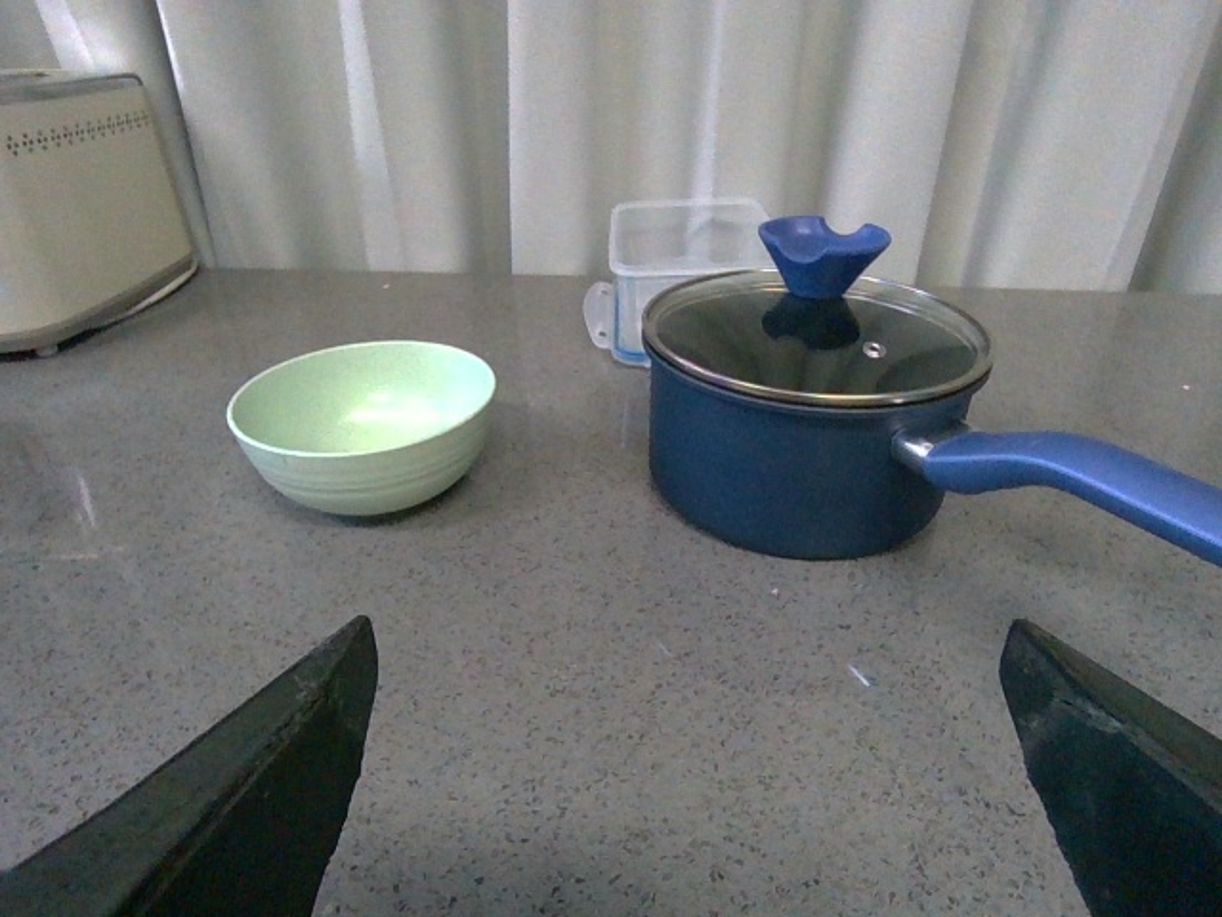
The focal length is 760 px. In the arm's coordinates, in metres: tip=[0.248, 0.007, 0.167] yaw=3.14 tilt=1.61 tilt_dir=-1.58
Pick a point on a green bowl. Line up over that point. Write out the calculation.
Green bowl: pixel (358, 428)
Spot straight below the gripper: below the picture
Offset right in the picture ≈ -0.158 m
Offset up in the picture ≈ 0.320 m
Picture right, in the arm's axes = (cos(yaw), sin(yaw)) = (cos(3.14), sin(3.14)) = (-1.000, 0.002)
Picture up, in the arm's axes = (-sin(yaw), cos(yaw)) = (-0.002, -1.000)
Move = offset right × picture right + offset up × picture up = -0.158 × (-1.000, 0.002) + 0.320 × (-0.002, -1.000) = (0.157, -0.320) m
New position = tip + move = (0.248, 0.007) + (0.157, -0.320) = (0.405, -0.313) m
Length of the move = √(0.157² + (-0.320)²) = 0.356 m
Lined up already (within 0.02 m)? 0.356 ≥ 0.02, so no
